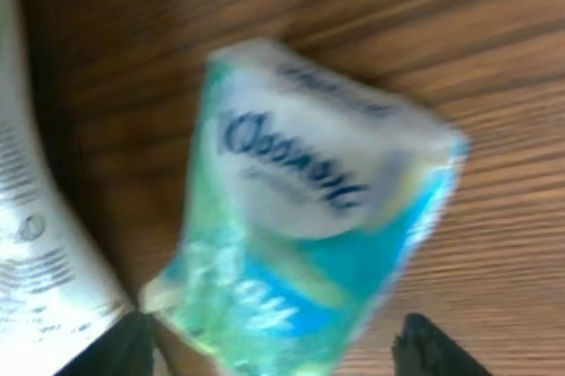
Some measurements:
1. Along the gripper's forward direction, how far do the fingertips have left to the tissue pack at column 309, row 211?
Approx. 0.011 meters.
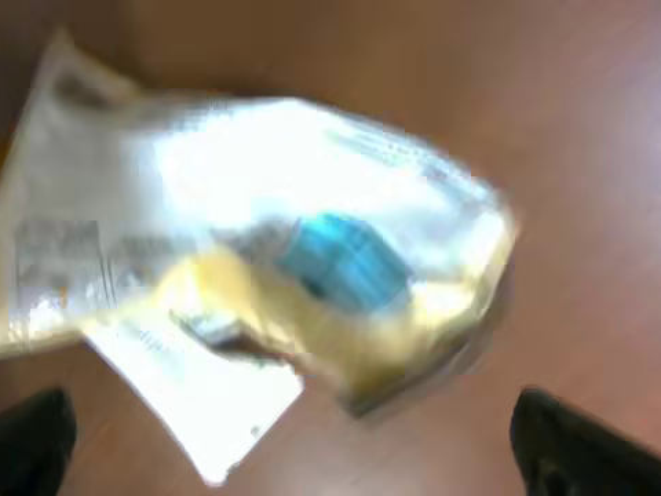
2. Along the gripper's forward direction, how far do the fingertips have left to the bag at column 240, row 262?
Approx. 0.086 meters.
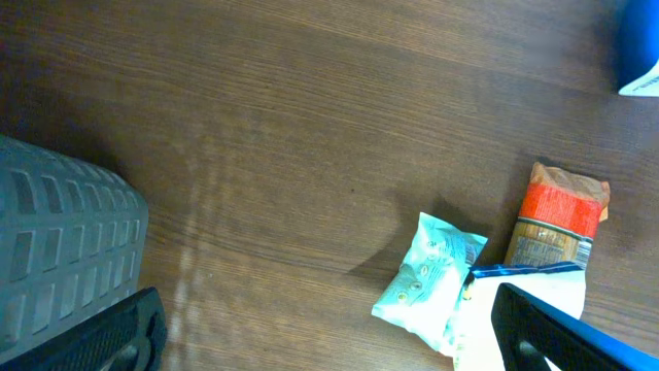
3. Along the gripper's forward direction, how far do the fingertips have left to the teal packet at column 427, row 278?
Approx. 0.193 meters.
